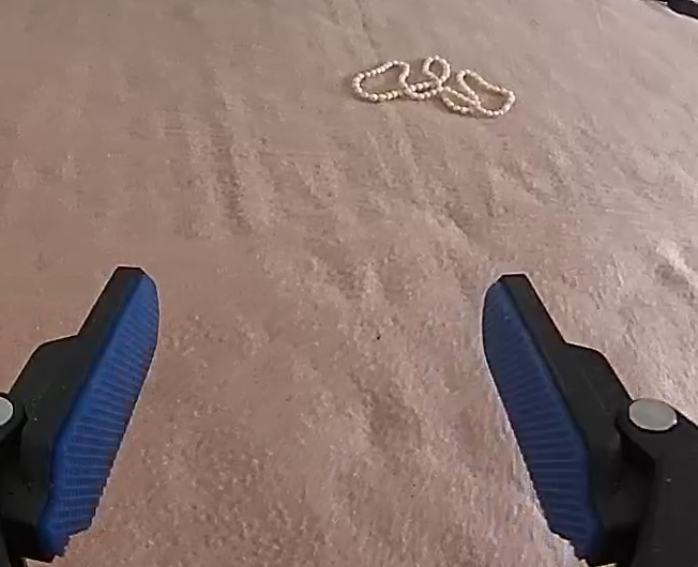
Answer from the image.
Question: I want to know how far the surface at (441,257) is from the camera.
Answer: Looks like 29.8 centimetres.

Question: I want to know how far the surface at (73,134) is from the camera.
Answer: Looks like 29.5 centimetres.

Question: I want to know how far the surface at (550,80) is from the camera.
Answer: Looks like 40.1 centimetres.

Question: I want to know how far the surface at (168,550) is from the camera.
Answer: Looks like 20.3 centimetres.

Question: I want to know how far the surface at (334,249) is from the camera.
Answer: Looks like 28.9 centimetres.

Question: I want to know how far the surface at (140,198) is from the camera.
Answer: Looks like 28.2 centimetres.

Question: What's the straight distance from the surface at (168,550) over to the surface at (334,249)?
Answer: Roughly 14.6 centimetres in a straight line.

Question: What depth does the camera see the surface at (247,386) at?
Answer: It's roughly 24.4 centimetres from the lens.

